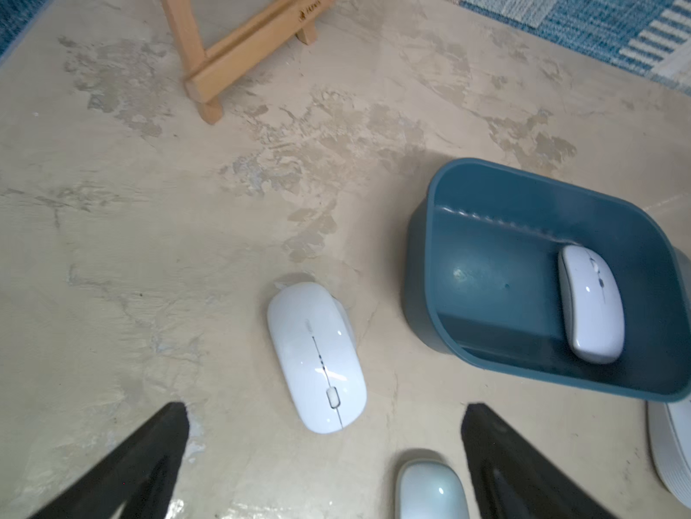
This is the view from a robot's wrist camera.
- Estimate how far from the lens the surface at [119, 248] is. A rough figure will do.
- 9 inches
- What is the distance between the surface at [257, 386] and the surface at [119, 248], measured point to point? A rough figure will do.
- 6 inches
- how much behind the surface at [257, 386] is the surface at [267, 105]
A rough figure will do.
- 3 inches
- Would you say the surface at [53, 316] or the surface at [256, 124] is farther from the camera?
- the surface at [256, 124]
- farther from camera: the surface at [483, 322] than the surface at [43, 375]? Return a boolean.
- true
